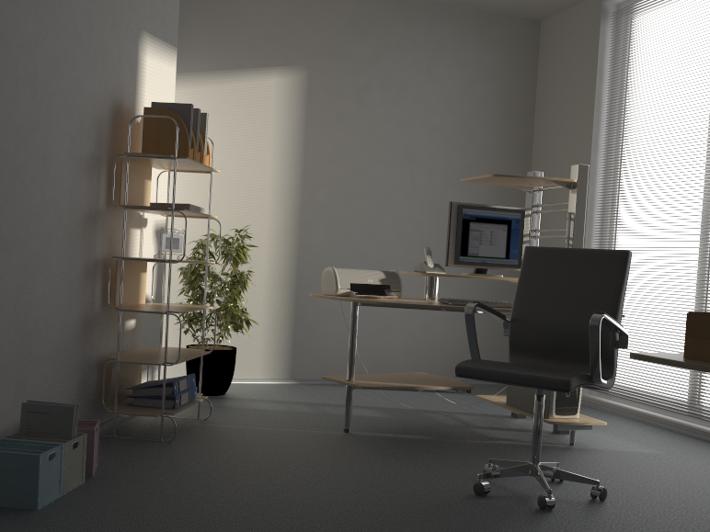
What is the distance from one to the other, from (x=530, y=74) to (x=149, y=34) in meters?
3.39

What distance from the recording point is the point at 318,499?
312 cm

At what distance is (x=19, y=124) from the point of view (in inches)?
127

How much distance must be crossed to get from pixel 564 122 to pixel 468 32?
104 cm

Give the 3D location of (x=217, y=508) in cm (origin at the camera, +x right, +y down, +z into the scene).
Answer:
(-50, 88, 293)

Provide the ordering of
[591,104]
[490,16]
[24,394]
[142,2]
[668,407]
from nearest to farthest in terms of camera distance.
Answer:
[24,394]
[142,2]
[668,407]
[591,104]
[490,16]

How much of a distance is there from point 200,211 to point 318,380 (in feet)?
7.11

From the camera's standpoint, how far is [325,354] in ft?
20.2

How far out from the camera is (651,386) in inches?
210

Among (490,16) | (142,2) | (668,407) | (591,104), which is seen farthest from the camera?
(490,16)

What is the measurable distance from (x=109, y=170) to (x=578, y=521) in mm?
2717

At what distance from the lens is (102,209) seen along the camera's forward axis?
13.2 feet

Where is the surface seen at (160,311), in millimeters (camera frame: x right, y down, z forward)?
(-938, 218, 3939)

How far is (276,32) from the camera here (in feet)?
19.6

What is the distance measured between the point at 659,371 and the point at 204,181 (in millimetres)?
3394

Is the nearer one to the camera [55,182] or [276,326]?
[55,182]

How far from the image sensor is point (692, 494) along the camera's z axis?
3502mm

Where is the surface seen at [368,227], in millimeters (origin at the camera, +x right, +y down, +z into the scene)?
(102, -294, 6250)

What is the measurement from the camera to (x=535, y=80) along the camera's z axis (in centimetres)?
673

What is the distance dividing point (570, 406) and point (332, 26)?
3343 mm

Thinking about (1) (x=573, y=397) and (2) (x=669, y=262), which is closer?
(1) (x=573, y=397)

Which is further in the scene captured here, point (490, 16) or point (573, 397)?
point (490, 16)

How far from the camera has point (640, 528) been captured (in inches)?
117
